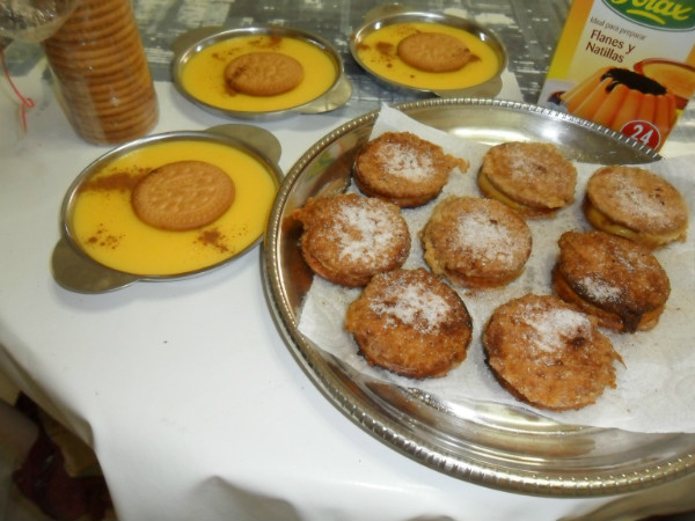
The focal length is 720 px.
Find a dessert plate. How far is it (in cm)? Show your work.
Position in the image: (146, 241)
Edges: (51, 264), (280, 151)
Size in pixels = √((280 − 51)² + (264 − 151)²) = 255 px
Actual size ≈ 15.2 cm
Depth = focal length × actual size / size in pixels = 720 × 15.2 / 255 = 42.9 cm
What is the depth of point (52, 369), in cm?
36.3
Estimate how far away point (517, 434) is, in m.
0.359
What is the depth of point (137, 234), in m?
0.426
